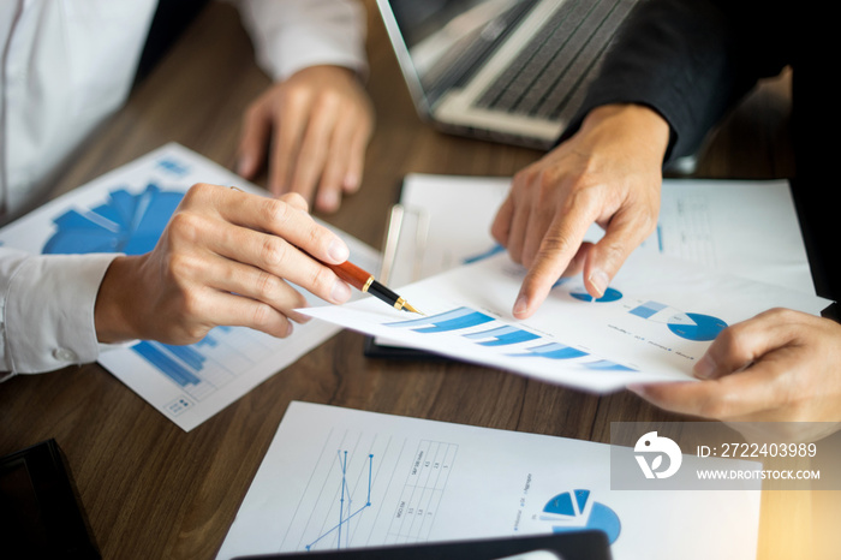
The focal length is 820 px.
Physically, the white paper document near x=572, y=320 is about 28.7 cm in length.
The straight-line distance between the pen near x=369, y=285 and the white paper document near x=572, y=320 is 11.5 cm.
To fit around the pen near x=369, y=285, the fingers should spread 1.0 cm.
